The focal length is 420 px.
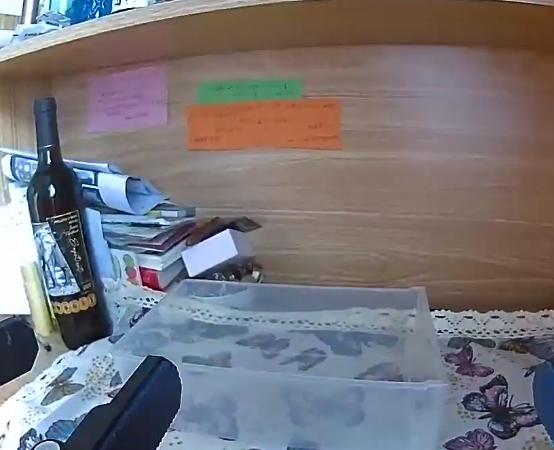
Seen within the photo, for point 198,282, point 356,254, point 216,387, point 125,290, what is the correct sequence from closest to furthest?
point 216,387 → point 198,282 → point 125,290 → point 356,254

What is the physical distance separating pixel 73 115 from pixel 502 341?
67.5 cm

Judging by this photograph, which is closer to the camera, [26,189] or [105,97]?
[26,189]

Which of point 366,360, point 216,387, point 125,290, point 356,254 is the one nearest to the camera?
point 216,387

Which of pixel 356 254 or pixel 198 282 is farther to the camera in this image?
pixel 356 254

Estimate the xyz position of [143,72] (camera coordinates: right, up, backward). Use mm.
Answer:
(-194, 212, -544)

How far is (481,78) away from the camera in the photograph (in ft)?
1.41

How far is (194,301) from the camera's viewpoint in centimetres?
47.8

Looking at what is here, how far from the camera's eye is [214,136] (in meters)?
0.54

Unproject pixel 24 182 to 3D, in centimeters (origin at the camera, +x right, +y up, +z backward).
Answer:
(-34.8, 6.0, -49.6)

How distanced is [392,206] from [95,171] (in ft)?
1.19

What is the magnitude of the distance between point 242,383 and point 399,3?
29.6 cm

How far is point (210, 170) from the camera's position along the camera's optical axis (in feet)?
1.83

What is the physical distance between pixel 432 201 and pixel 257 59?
0.28m

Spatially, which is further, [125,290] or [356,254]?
[356,254]

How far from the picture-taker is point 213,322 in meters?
0.48

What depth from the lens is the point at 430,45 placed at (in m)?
0.44

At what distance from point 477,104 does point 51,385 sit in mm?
570

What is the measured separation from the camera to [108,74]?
1.834 feet

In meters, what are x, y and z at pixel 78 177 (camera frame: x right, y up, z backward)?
(-0.233, 0.056, -0.448)

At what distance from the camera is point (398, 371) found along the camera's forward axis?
1.240 ft

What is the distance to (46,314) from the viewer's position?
1.607 ft

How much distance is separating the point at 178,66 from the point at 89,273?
0.29m
